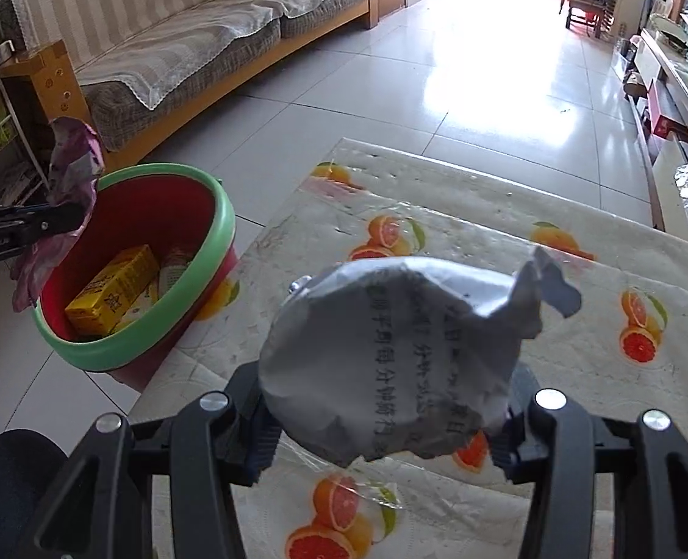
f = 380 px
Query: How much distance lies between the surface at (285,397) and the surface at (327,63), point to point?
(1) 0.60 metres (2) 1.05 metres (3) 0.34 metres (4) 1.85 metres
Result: (4)
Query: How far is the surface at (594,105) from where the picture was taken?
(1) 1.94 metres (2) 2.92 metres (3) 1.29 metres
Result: (3)
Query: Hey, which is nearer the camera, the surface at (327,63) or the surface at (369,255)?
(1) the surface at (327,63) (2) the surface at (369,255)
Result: (2)
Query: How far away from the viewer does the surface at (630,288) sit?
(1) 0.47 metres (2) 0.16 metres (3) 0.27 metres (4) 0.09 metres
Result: (3)
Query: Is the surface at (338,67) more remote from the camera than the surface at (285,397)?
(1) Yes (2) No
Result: (1)
